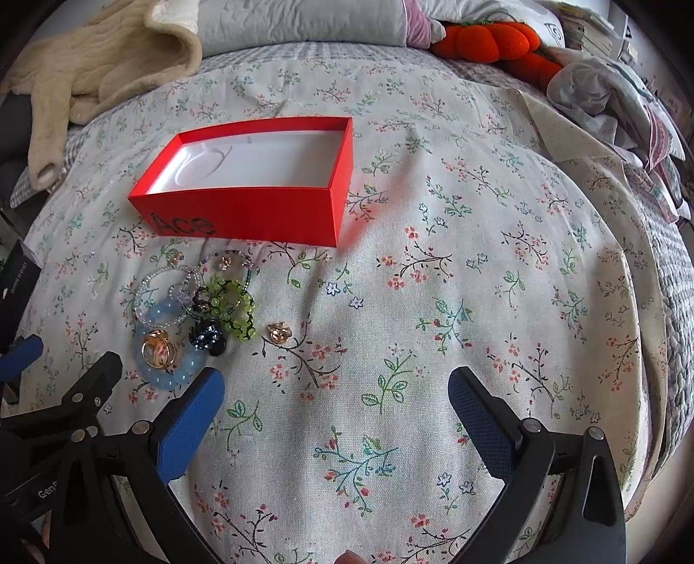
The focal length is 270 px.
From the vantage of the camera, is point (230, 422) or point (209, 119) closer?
point (230, 422)

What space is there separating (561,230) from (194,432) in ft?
1.104

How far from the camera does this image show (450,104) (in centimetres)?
32.9

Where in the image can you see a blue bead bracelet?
[169, 377]

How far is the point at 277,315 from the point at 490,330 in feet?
0.486

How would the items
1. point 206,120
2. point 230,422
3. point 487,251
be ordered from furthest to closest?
point 206,120
point 487,251
point 230,422

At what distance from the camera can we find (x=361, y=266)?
0.608 feet

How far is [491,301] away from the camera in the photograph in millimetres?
176

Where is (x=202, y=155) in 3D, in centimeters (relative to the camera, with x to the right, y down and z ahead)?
(-13.1, -13.2, 20.6)

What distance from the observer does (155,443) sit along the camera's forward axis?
0.054 m

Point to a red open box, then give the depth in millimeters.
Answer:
(243, 213), 171 millimeters

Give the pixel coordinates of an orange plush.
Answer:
[490, 39]

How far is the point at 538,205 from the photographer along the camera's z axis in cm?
22.1

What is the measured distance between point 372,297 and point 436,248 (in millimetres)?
69

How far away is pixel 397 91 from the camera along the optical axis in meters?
0.335

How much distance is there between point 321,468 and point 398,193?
0.212 m

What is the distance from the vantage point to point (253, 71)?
1.089 ft

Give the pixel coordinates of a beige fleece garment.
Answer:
(100, 65)

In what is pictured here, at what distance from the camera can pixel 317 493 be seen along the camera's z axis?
116 millimetres

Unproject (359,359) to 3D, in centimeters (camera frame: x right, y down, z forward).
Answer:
(1.2, 4.0, 15.6)

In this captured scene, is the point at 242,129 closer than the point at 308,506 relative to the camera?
No
